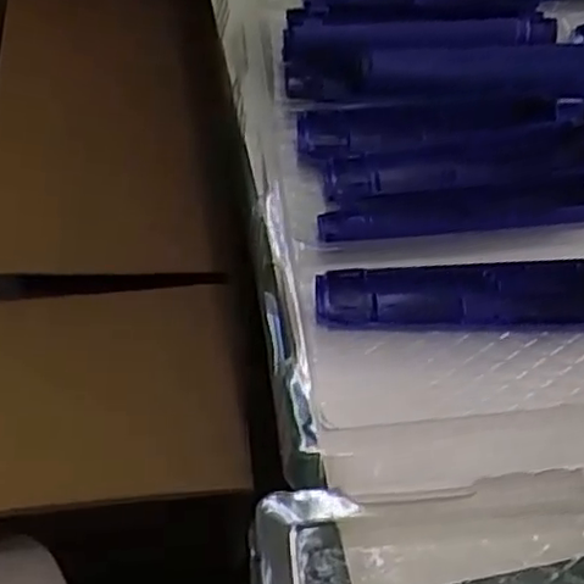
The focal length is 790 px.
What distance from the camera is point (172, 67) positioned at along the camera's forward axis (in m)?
0.833

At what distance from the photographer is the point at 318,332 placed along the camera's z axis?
39.8cm

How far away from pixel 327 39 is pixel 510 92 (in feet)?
0.376

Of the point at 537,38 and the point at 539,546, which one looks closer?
the point at 539,546

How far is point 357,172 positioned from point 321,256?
2.71 inches

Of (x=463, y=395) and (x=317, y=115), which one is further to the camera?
(x=317, y=115)

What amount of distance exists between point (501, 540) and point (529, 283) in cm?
13.4

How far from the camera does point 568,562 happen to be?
0.324 meters

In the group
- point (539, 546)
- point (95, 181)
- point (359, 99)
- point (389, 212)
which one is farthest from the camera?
point (95, 181)

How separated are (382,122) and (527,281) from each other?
0.129 metres

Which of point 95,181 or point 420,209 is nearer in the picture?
point 420,209

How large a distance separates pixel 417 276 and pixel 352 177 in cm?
7.7

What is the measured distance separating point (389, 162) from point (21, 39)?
0.510 m

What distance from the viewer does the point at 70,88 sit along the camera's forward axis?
2.797 ft

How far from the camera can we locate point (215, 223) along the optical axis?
99.1 centimetres

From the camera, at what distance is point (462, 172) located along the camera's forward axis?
1.441ft

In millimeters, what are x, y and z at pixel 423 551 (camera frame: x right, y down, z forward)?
(54, 107, 323)

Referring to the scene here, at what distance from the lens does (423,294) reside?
395 millimetres

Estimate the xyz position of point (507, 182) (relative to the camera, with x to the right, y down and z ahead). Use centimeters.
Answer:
(11.9, -6.1, 43.6)

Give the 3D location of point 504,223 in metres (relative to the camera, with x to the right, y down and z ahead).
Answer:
(0.113, -0.036, 0.418)

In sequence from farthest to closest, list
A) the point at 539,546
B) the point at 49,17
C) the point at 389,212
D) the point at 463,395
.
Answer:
1. the point at 49,17
2. the point at 389,212
3. the point at 463,395
4. the point at 539,546

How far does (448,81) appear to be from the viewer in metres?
0.472

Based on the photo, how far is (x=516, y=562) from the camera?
324mm
